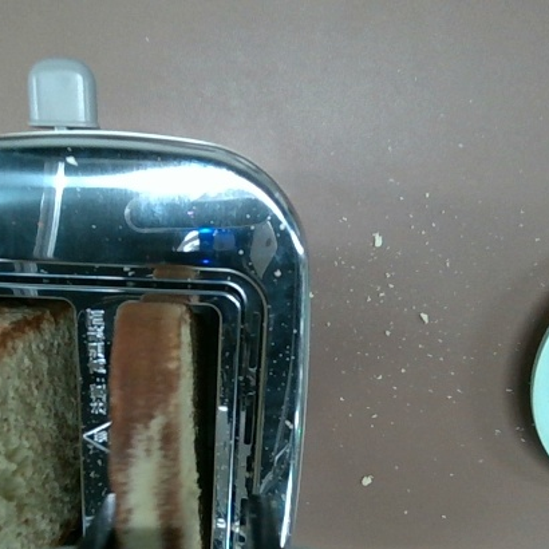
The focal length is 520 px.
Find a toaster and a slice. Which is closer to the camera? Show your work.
Toaster: pixel (70, 210), depth ≈ 17.1 cm
Slice: pixel (153, 382), depth ≈ 14.0 cm
Depths: 14.0 < 17.1
Closer: slice
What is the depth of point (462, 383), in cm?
38.0
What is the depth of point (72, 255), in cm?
17.5
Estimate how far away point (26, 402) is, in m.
0.18
